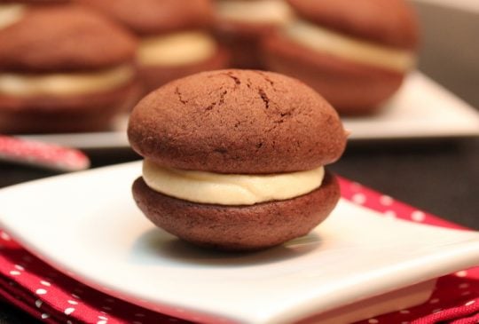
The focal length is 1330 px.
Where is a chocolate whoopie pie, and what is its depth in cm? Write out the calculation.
Position in the image: (236, 158)
Opposite edges: (131, 146), (335, 160)
Span in the image = sqrt((335 - 131)^2 + (160 - 146)^2) = 204 px
Real span: about 5.8 cm
Depth = focal length * real span / span in the image = 1330 * 5.8 / 204 = 37.8 cm
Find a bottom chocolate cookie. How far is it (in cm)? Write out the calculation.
Position in the image: (239, 217)
Opposite edges: (150, 218), (329, 213)
Span in the image = sqrt((329 - 150)^2 + (218 - 213)^2) = 179 px
Real span: about 5.1 cm
Depth = focal length * real span / span in the image = 1330 * 5.1 / 179 = 37.9 cm
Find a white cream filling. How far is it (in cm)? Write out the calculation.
Position in the image: (230, 185)
Opposite edges: (145, 181), (318, 186)
Span in the image = sqrt((318 - 145)^2 + (186 - 181)^2) = 173 px
Real span: about 4.9 cm
Depth = focal length * real span / span in the image = 1330 * 4.9 / 173 = 37.7 cm
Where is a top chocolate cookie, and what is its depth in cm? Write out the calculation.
Position in the image: (236, 124)
Opposite edges: (129, 121), (342, 128)
Span in the image = sqrt((342 - 129)^2 + (128 - 121)^2) = 213 px
Real span: about 6.0 cm
Depth = focal length * real span / span in the image = 1330 * 6.0 / 213 = 37.5 cm
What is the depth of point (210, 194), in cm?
37.4
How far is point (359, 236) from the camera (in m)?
0.404
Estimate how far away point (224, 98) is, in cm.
37.8
